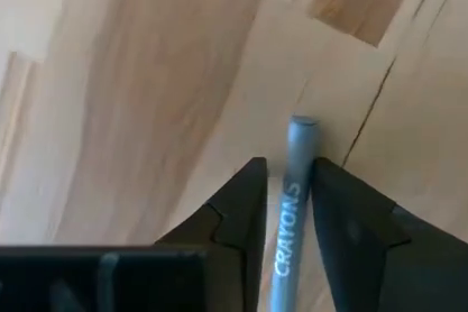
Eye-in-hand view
Operator: What vertical correction in the tool frame aligns the tool tip with the grey crayon at pixel column 302, row 137 in cm?
Robot: Up by 1.4 cm.
